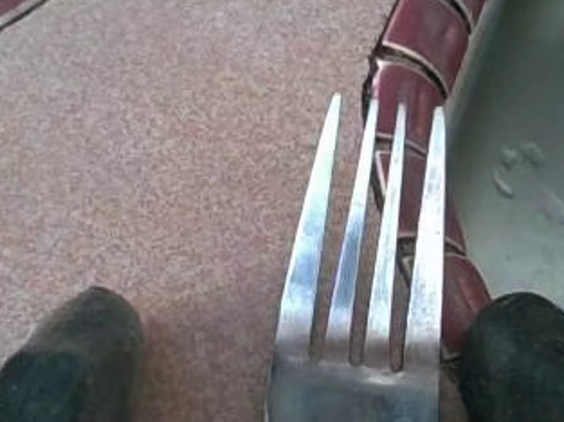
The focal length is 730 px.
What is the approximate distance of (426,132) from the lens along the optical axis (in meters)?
0.12

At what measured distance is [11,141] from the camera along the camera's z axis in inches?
4.66

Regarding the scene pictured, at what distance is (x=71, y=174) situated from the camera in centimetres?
11.5

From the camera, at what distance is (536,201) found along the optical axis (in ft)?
1.02

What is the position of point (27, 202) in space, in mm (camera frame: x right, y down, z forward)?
(-40, -1, 112)

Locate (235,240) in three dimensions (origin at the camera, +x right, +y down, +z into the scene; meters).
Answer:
(-0.007, 0.005, 0.109)

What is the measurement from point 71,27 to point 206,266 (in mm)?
55

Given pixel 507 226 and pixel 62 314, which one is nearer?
pixel 62 314

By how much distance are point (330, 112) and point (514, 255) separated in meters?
0.20

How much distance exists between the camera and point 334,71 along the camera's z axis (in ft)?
0.42

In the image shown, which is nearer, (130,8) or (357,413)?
(357,413)

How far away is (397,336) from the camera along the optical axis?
100 mm

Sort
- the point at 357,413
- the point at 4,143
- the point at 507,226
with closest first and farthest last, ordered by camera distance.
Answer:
the point at 357,413 < the point at 4,143 < the point at 507,226

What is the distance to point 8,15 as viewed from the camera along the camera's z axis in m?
0.13

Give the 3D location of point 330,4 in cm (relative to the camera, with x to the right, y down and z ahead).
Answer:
(0.8, -3.7, 13.6)

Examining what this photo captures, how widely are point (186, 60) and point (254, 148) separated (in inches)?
0.89

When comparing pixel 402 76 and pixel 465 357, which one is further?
pixel 402 76

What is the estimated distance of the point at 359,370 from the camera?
9.6 centimetres

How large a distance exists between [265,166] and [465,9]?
52 mm

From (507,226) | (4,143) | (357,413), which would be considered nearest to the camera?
(357,413)

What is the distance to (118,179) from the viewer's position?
11.5cm
